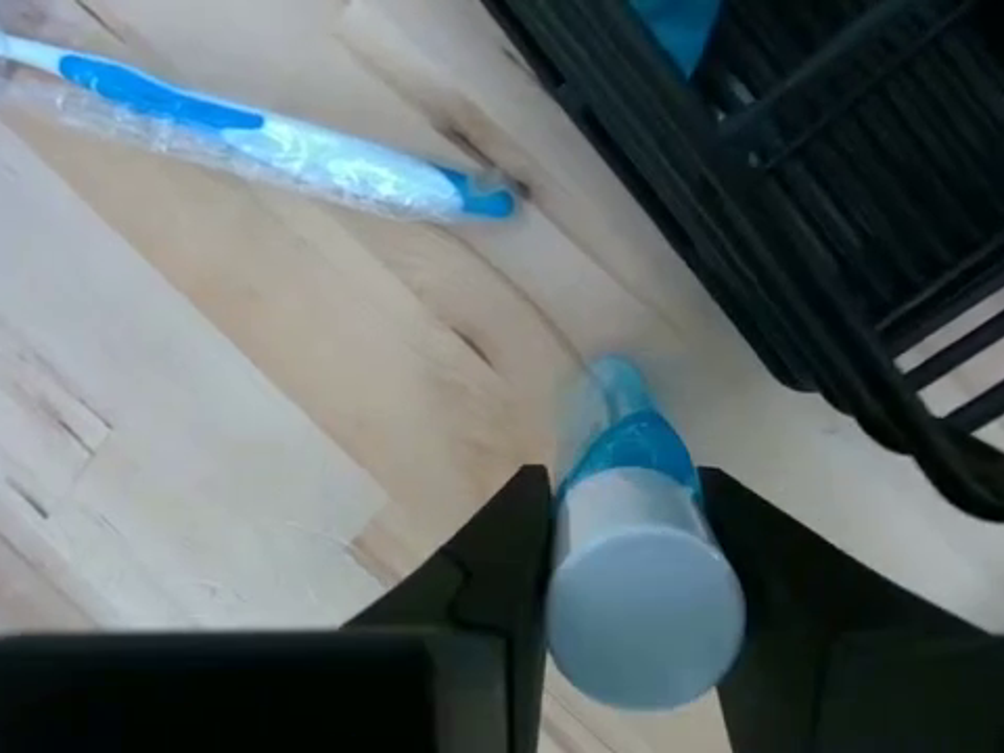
Question: what is distance of the white cap to the camera
(in cm)
Answer: The depth is 7.0 centimeters.

Question: How much is the width of the white cap (cm)?
Answer: That'd be about 2.0 centimeters.

